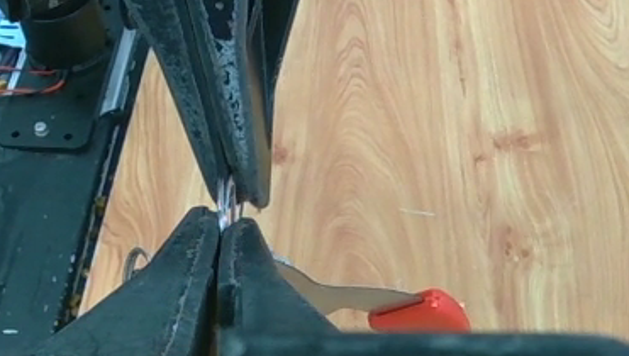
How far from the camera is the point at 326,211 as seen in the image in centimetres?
49.9

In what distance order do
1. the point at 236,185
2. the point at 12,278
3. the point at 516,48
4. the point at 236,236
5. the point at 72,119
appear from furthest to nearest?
the point at 516,48 → the point at 72,119 → the point at 12,278 → the point at 236,185 → the point at 236,236

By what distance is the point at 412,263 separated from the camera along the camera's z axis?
478 millimetres

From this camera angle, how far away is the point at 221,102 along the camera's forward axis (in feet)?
0.475

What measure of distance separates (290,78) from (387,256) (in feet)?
0.558

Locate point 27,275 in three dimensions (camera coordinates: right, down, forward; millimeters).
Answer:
(-187, 64, 463)

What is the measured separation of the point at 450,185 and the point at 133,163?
225 mm

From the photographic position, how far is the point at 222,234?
0.129 metres

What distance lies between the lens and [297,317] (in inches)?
3.56

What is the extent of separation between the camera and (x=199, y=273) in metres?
0.107

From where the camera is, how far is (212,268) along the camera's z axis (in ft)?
0.361

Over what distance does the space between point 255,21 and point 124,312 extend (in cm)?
7.9

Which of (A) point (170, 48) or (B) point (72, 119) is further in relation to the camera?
(B) point (72, 119)

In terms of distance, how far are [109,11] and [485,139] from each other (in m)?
0.316

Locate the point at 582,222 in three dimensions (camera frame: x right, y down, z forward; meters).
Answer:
(0.176, 0.029, 0.500)

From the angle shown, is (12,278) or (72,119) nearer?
(12,278)

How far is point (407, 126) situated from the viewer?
545mm

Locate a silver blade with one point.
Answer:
[358, 297]
